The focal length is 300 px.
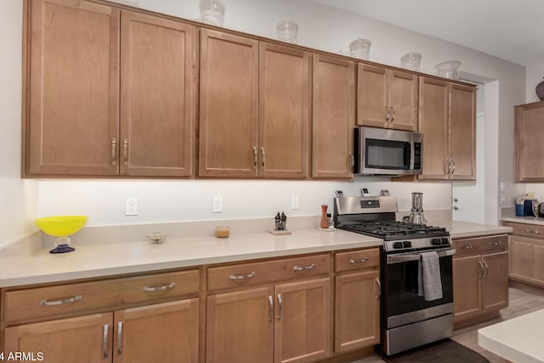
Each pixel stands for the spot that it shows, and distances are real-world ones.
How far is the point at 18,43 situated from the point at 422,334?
3340 millimetres

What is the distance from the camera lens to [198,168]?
2041 mm

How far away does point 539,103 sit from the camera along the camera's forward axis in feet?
13.2

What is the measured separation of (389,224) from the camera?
9.44 feet

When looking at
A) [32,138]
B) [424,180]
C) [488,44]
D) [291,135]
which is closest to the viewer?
[32,138]

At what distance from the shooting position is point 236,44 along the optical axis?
214 centimetres

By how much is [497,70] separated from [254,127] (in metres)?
3.86

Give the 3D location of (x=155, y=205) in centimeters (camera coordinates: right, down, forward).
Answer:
(-86, 18, 221)

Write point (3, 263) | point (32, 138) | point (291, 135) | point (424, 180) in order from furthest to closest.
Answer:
point (424, 180) > point (291, 135) > point (32, 138) > point (3, 263)

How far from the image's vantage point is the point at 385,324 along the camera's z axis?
2.29m

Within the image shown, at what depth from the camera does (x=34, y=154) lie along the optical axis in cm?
164

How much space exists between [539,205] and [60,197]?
5432 millimetres

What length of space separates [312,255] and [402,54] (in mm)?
2556

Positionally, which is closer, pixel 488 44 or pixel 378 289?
pixel 378 289

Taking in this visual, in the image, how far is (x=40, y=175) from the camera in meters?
1.66

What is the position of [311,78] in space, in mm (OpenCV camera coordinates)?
(318, -839, 2431)

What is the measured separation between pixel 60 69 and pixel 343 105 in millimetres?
2015

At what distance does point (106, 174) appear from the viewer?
1802mm

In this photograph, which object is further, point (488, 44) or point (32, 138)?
point (488, 44)

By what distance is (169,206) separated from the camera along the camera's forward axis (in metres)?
2.25

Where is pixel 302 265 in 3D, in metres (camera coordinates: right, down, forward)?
(0.20, 0.56, 2.02)

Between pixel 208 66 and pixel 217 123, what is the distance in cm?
39

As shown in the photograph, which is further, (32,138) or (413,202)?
(413,202)
